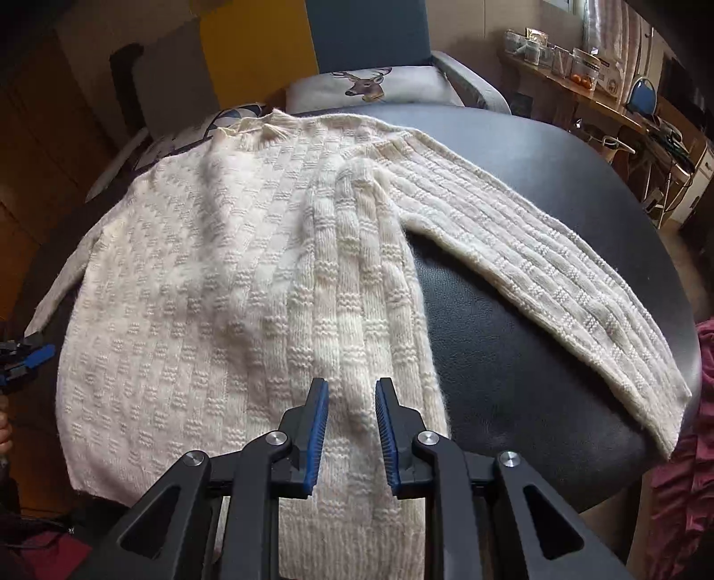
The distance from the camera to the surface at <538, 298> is 18 cm.
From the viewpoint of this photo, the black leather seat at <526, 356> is 17 cm away.
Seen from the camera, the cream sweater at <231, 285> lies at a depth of 20 cm.
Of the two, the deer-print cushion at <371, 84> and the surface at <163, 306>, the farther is the deer-print cushion at <371, 84>.
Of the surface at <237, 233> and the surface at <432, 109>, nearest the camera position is the surface at <237, 233>.
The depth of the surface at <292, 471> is 7 cm.
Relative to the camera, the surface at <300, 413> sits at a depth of 10 cm.
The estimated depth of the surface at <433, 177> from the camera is 25 cm.
